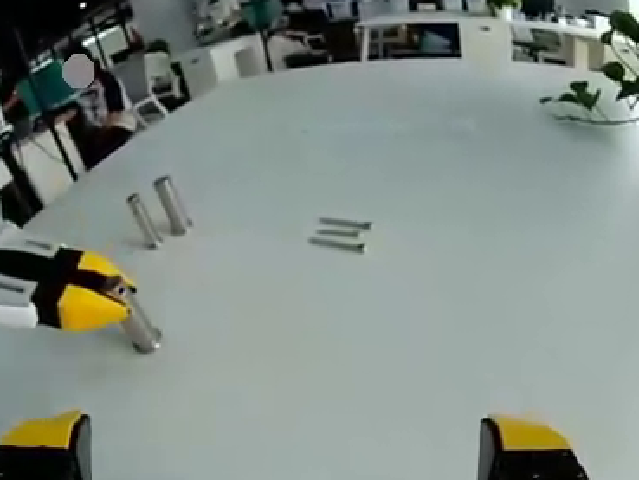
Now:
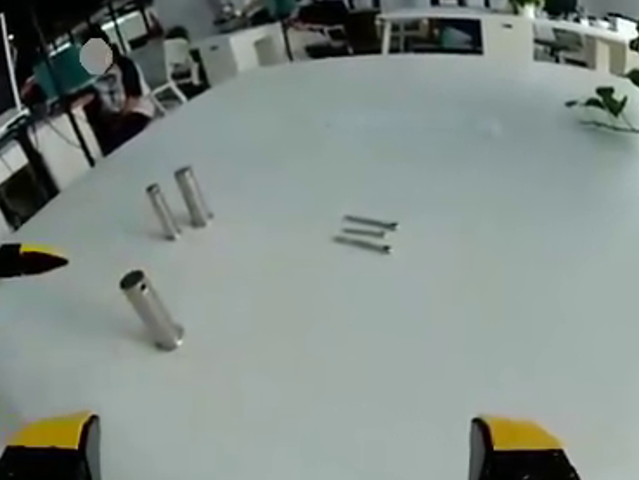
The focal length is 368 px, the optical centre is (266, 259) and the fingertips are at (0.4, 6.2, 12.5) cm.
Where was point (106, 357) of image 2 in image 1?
[88, 362]
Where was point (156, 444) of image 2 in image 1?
[140, 445]
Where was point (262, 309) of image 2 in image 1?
[241, 311]
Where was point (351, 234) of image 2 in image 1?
[325, 235]
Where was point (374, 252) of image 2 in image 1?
[351, 252]
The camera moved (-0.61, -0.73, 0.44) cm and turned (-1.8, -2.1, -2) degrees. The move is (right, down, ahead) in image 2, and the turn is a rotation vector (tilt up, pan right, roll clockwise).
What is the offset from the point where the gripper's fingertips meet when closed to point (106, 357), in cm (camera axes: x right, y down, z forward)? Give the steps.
Same point in image 1: (88, 362)
Lens distortion: too large to triangulate
Depth ≈ 27.3 cm
Right of the camera ≈ -13.1 cm
Down from the camera ≈ 8.1 cm
From the fingertips = (right, down, depth) - fingertips = (-13.1, 8.1, 27.3) - (0.4, 6.2, 12.5) = (-13.5, 1.9, 14.8) cm
If I closed now, would that point be between the fingertips? no
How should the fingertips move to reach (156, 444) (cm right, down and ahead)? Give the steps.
Same point in image 1: (140, 445)
Lens distortion: too large to triangulate
Depth ≈ 20.4 cm
Right of the camera ≈ -6.9 cm
Down from the camera ≈ 11.7 cm
From the fingertips = (right, down, depth) - fingertips = (-6.9, 11.7, 20.4) - (0.4, 6.2, 12.5) = (-7.3, 5.5, 7.9) cm
If I closed now, would that point be between the fingertips? no
